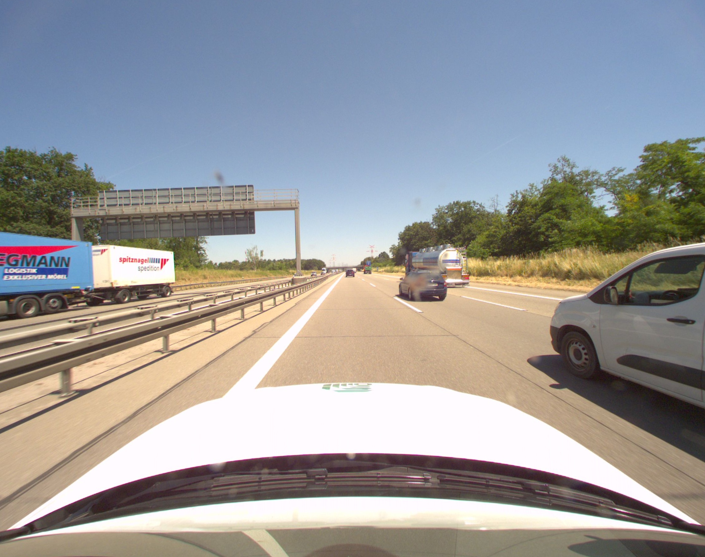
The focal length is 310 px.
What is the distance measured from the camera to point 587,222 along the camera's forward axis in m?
30.7

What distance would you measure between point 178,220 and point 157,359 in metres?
26.6

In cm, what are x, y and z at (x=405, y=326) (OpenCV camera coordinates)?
(142, 126, 832)

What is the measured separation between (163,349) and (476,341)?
6.18 metres

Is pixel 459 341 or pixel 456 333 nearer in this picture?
pixel 459 341

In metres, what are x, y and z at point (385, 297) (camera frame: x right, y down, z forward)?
(1.78, 1.03, 16.66)

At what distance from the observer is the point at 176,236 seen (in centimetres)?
2774

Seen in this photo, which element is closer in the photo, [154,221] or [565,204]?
[154,221]

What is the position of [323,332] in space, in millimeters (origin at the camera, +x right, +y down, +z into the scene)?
(-704, 1298, 7475)

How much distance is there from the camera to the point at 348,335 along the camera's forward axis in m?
7.22

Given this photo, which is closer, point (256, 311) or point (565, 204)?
point (256, 311)

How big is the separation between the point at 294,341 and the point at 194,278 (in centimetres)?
5029

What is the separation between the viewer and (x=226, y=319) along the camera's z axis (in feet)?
31.7

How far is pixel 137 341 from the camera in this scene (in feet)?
15.0

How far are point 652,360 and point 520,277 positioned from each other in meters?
27.5

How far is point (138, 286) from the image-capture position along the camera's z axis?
2254cm

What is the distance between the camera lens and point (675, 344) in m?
3.12

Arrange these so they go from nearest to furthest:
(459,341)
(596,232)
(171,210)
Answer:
(459,341), (171,210), (596,232)

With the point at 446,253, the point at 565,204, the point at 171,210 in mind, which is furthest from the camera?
the point at 565,204

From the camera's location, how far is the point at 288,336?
7.09 meters

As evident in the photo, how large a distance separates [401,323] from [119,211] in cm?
2909

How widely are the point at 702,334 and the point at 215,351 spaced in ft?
21.2

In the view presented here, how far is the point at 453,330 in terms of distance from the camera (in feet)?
25.3
